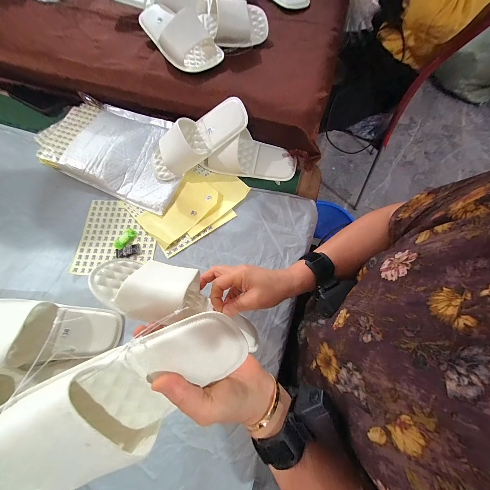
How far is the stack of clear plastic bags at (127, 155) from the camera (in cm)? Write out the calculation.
Edge pixels: (74, 137), (179, 183)
Physical span parallel to the image plane ≈ 26.6 cm
Apparent span = √((179 − 74)² + (183 − 137)²) = 115 px
Focal length ≈ 230 px
Distance = focal length × physical span / apparent span = 230 × 26.6 / 115 = 53.2 cm
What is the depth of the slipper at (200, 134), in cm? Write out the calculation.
Edge pixels: (153, 168), (243, 103)
Physical span parallel to the image plane ≈ 23.2 cm
Apparent span = √((243 − 153)² + (168 − 103)²) = 111 px
Distance = focal length × physical span / apparent span = 230 × 23.2 / 111 = 48.1 cm
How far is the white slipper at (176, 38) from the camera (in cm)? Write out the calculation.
Edge pixels: (155, 4), (205, 71)
Physical span parallel to the image plane ≈ 18.5 cm
Apparent span = √((205 − 155)² + (71 − 4)²) = 84 px
Distance = focal length × physical span / apparent span = 230 × 18.5 / 84 = 50.7 cm
